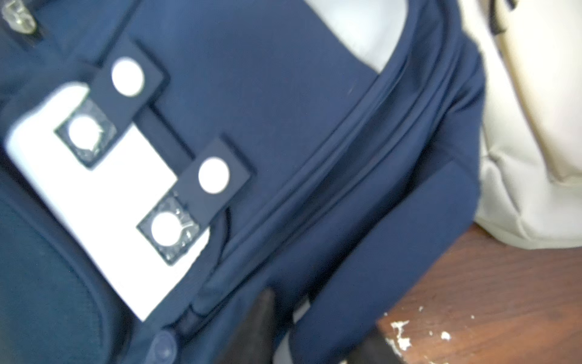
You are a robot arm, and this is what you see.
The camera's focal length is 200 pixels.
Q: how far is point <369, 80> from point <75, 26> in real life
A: 16.7 centimetres
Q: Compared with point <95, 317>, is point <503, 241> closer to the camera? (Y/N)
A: N
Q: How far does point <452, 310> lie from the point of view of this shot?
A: 13.5 centimetres
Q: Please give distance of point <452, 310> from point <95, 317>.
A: 21.3 centimetres
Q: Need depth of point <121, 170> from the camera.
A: 10.9 centimetres
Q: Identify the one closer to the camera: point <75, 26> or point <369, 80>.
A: point <369, 80>
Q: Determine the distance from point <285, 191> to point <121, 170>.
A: 9.0 centimetres
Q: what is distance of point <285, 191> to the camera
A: 9.8 centimetres
